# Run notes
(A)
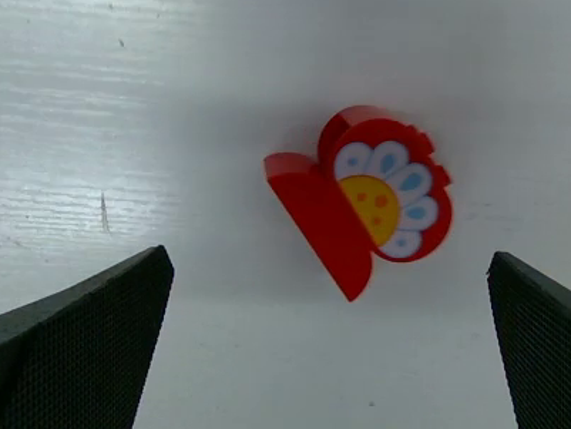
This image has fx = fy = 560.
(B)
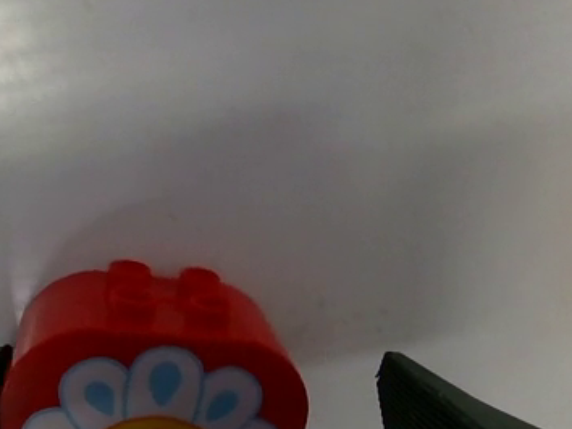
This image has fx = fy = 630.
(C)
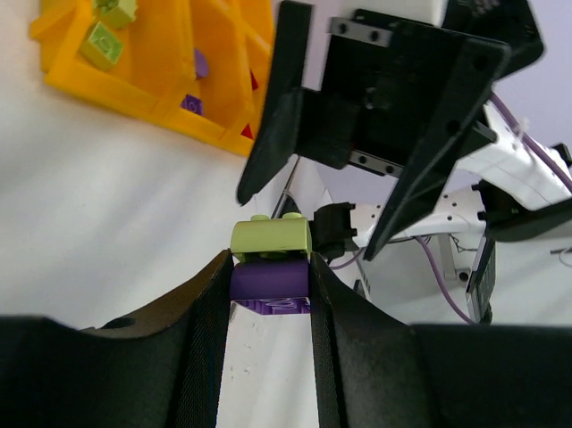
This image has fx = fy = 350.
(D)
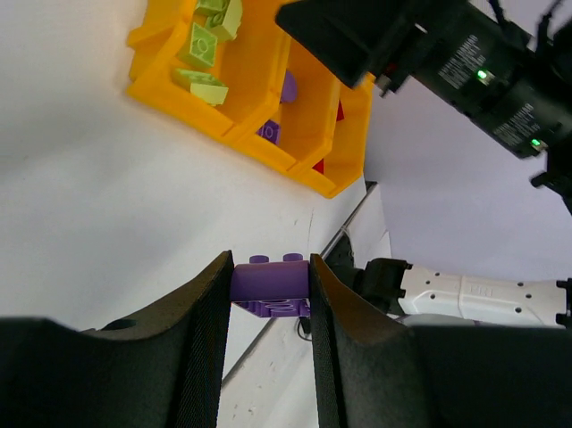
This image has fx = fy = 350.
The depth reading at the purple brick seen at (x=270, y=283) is 13 cm.
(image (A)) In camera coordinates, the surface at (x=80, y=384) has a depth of 11 cm.
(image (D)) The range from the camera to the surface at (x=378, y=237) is 82 cm.
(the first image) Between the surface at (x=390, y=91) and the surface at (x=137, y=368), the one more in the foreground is the surface at (x=137, y=368).
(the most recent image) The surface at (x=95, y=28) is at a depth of 28 cm.
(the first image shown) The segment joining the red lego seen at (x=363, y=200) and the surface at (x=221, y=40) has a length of 8 cm.
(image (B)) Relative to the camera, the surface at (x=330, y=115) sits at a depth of 15 cm.
